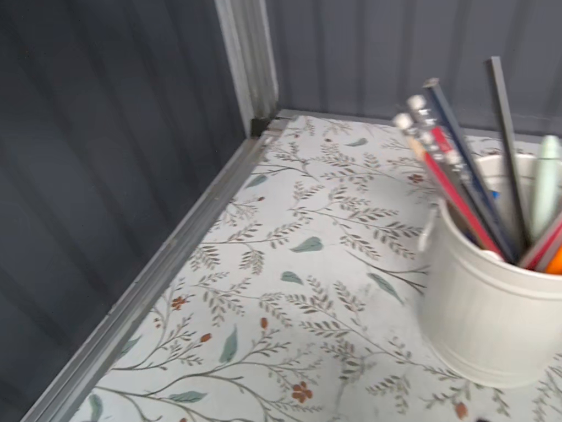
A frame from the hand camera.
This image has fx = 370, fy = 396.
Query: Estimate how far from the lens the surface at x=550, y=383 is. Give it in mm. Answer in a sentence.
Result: The surface at x=550, y=383 has a depth from the camera of 244 mm.
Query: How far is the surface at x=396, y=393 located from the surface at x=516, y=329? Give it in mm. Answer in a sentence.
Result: The distance separating the surface at x=396, y=393 and the surface at x=516, y=329 is roughly 92 mm.
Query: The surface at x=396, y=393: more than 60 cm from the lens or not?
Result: No
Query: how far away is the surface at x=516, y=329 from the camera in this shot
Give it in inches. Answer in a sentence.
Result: Looking through the camera, the surface at x=516, y=329 is about 8.0 in away.
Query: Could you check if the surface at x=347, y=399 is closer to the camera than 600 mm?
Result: Yes
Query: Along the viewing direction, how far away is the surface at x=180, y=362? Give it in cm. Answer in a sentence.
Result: The z-distance from the camera to the surface at x=180, y=362 is 29.4 cm.
